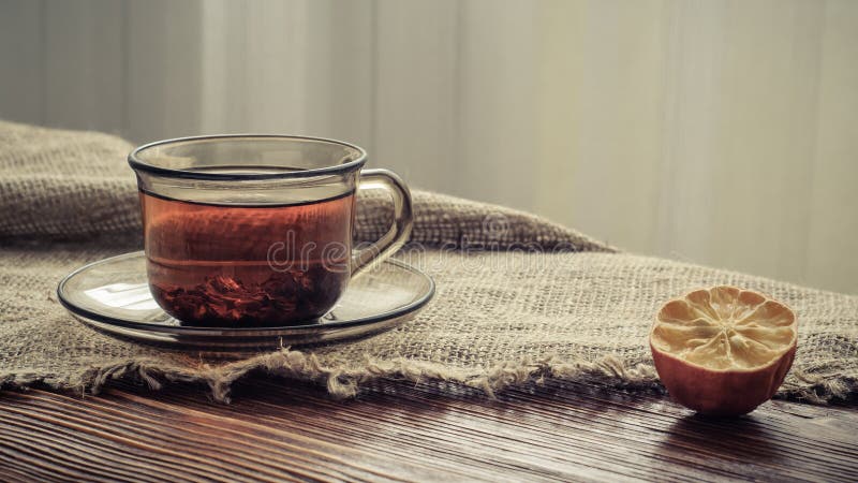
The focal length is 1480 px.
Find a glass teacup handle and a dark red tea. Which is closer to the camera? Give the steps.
Glass teacup handle: pixel (399, 219), depth ≈ 59.0 cm
Dark red tea: pixel (248, 259), depth ≈ 52.9 cm
Comparison: 52.9 < 59.0
Closer to the camera: dark red tea
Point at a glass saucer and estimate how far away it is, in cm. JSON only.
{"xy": [147, 322], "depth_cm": 52.7}
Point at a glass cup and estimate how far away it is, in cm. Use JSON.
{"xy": [257, 225], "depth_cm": 52.7}
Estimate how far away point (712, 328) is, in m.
0.519
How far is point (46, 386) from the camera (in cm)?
52.8
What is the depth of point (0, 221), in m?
0.736
